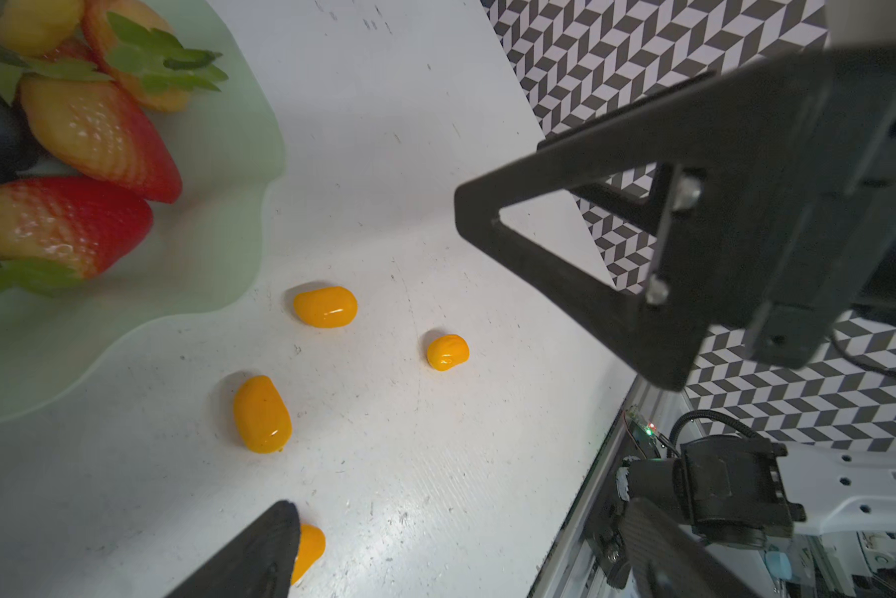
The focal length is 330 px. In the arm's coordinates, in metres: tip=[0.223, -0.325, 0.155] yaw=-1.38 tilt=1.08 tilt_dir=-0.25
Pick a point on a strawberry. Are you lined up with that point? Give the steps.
Strawberry: at (91, 125)
Where the gripper would land if lowered vertically: (298, 499)
Gap right in the image: about -0.122 m
Gap up in the image: about 0.125 m
Image right, in the arm's axes = (cos(yaw), sin(yaw)) = (cos(-1.38), sin(-1.38)) = (0.190, -0.982)
Image up, in the arm's axes = (-sin(yaw), cos(yaw)) = (0.982, 0.190)
Move = gap right * image right + gap up * image up = -0.122 * (0.190, -0.982) + 0.125 * (0.982, 0.190) = (0.100, 0.144) m
Target = tip + move = (0.223, -0.325) + (0.100, 0.144) = (0.323, -0.181) m
Length of the move = sqrt(0.100^2 + 0.144^2) = 0.175 m
Lined up (within 0.02 m)? 0.175 >= 0.02, so no
